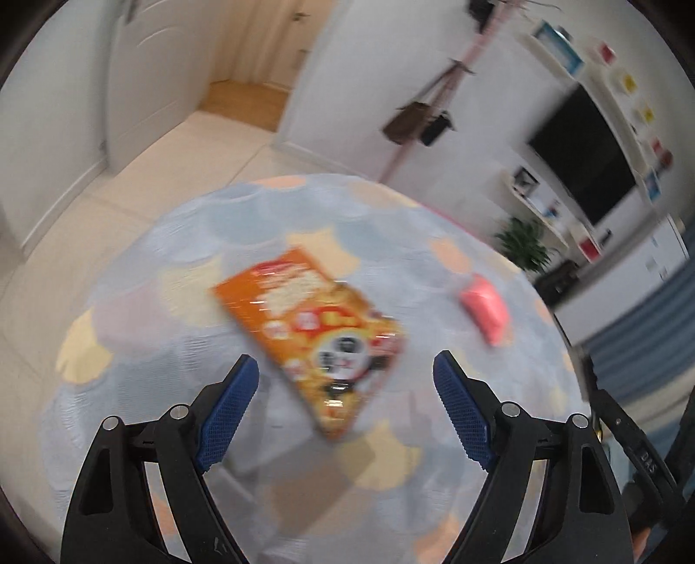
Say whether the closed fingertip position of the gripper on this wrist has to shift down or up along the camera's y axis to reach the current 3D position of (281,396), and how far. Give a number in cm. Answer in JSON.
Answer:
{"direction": "down", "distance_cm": 2.6}

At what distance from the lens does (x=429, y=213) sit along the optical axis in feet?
0.994

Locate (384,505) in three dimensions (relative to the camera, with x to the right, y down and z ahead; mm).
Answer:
(23, 134, 122)

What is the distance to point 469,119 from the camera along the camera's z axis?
1.176 meters

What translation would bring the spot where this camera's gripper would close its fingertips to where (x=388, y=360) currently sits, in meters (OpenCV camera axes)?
(0.027, 0.012, 0.036)

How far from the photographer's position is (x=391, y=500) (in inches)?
4.92

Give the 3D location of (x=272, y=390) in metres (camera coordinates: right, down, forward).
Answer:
(-0.042, 0.057, 0.137)

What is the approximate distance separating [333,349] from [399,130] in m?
1.194

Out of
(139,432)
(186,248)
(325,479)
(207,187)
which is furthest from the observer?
(207,187)

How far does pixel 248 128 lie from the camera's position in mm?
1508

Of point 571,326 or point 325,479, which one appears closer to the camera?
point 325,479

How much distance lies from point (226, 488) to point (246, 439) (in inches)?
1.26

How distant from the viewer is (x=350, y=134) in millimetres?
1369

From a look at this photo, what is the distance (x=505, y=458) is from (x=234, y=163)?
1559 millimetres

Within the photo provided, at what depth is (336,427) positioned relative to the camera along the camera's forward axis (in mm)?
129

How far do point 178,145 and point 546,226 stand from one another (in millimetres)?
2570

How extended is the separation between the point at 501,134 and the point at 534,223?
0.771m

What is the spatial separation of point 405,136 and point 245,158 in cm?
88.6

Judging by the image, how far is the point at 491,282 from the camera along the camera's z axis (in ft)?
0.939

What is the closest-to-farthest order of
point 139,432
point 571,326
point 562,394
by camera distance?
point 139,432 < point 562,394 < point 571,326

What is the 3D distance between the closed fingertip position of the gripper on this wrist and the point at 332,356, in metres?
0.021

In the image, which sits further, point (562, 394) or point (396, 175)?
point (396, 175)

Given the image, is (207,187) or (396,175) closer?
(207,187)

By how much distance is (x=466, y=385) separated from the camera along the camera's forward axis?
8.3 centimetres

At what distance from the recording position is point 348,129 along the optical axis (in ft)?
4.421

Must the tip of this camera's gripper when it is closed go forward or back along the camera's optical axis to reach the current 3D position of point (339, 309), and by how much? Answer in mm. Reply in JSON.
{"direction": "forward", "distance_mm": 39}

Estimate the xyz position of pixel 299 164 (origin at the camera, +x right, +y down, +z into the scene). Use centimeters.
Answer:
(-29.0, -74.9, 148.6)
